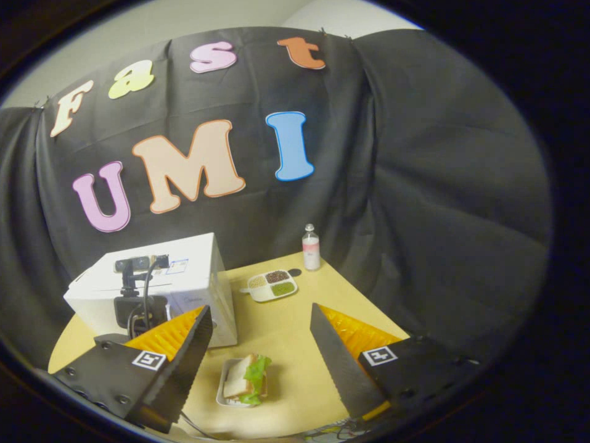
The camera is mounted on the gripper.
(1) What's the distance from my viewpoint to the spot at <239, 314>?
(A) 50.7 centimetres
(B) 26.8 centimetres
(C) 96.0 centimetres
(D) 14.1 centimetres
Solution: (A)
(2) please estimate depth for the spot at <226, 288>
(A) 36.2 centimetres
(B) 51.1 centimetres
Solution: (B)
(3) Compare the spot at <396, 237> with the spot at <237, 176>: which one is closer to the camera?
(A) the spot at <237, 176>
(B) the spot at <396, 237>
Solution: (A)
